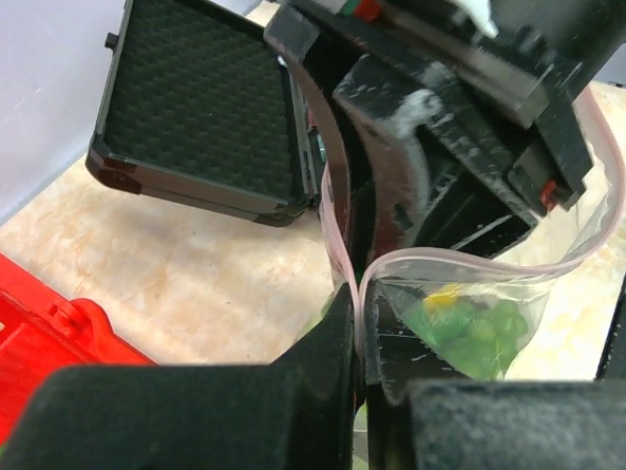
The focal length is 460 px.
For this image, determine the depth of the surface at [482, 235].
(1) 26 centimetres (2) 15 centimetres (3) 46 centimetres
2
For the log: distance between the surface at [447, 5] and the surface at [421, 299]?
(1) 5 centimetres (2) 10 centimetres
2
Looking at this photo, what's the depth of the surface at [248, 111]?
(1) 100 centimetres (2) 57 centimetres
2
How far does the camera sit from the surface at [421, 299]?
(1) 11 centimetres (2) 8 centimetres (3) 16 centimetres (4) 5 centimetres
3
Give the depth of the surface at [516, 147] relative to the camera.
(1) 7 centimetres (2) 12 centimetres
2
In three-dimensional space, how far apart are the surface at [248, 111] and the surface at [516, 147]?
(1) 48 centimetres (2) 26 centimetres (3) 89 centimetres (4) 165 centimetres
1
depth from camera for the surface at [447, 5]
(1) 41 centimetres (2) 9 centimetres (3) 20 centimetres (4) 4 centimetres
2
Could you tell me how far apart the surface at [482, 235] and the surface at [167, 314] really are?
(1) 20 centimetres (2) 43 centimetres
2
